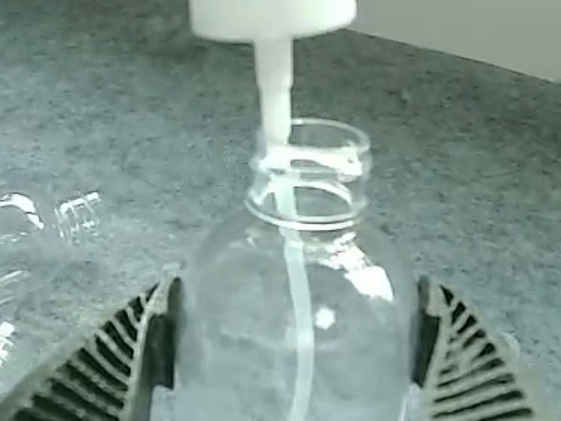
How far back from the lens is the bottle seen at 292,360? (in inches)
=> 4.2 in.
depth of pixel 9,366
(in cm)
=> 23.5 cm.
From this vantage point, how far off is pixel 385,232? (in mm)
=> 303 mm.
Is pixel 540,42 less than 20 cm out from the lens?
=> No.
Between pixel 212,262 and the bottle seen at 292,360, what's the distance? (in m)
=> 0.021 m.
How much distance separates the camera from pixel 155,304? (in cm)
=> 11.5 cm.
